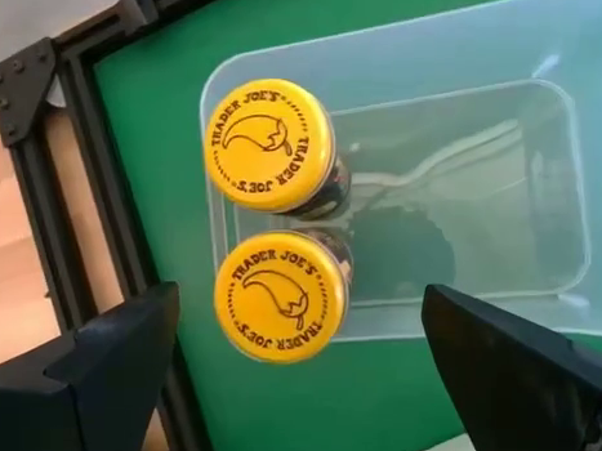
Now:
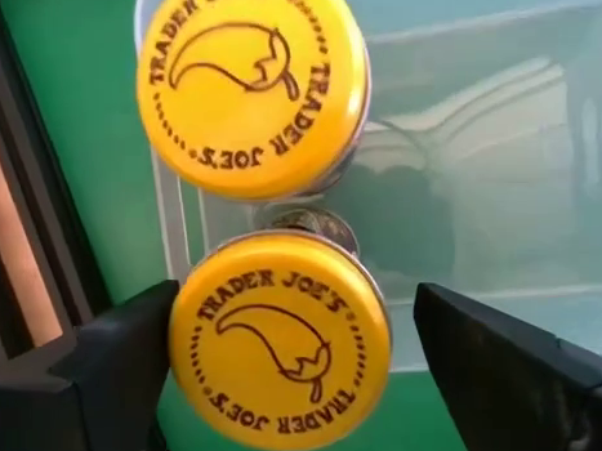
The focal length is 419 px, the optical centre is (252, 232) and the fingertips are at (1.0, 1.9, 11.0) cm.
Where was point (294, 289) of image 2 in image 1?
[287, 261]
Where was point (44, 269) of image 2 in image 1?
[118, 268]
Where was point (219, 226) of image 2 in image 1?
[249, 228]
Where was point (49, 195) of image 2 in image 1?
[125, 215]
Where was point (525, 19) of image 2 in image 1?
[477, 94]
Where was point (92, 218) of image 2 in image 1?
[153, 233]
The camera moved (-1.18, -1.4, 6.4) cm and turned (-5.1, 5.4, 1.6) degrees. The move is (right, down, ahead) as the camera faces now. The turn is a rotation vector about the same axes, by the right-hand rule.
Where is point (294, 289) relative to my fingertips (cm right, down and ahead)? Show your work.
Match in image 1: (287, 261)
Lens distortion: small
Without the rotation = (287, 261) rotated by (5.1, -5.4, -1.6) degrees = (248, 223)
Parallax in y = 223 - 289 = -66 px
Pixels from centre = 223 - 232 = -9 px
Depth = (focal length · move down - pixels from centre · move ahead) / parallax = (419 · (-1.4) - (-9) · 6.4) / (-66) = (-586.6 - (-57.6)) / (-66) = -529 / (-66) = 8.0 cm
Right of the camera = (x - centre x) · depth / focal length = (294 - 252) · 8.0 / 419 = 0.8 cm
Down from the camera = (y - centre y) · depth / focal length = (289 - 232) · 8.0 / 419 = 1.1 cm
From the fingertips = (right, down, depth) - fingertips = (0.8, 1.1, 8.0) - (1.0, 1.9, 11.0) = (-0.2, -0.8, -3.0) cm
Between the fingers? maybe
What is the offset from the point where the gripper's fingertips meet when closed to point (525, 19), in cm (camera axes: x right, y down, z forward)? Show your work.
Match in image 1: (477, 94)
Lens distortion: small
Without the rotation = (477, 94) rotated by (5.1, -5.4, -1.6) degrees = (431, 53)
Parallax in x = 431 - 525 = -94 px
Pixels from centre = 431 - 252 = 179 px
Depth = (focal length · move right - pixels from centre · move ahead) / parallax = (419 · (-1.18) - 179 · 6.4) / (-94) = (-494.42 - 1145.6) / (-94) = -1640.02 / (-94) = 17.4 cm
Right of the camera ≈ 11.5 cm
Down from the camera ≈ -8.9 cm
From the fingertips = (right, down, depth) - fingertips = (11.5, -8.9, 17.4) - (1.0, 1.9, 11.0) = (10.5, -10.8, 6.4) cm
Between the fingers? no
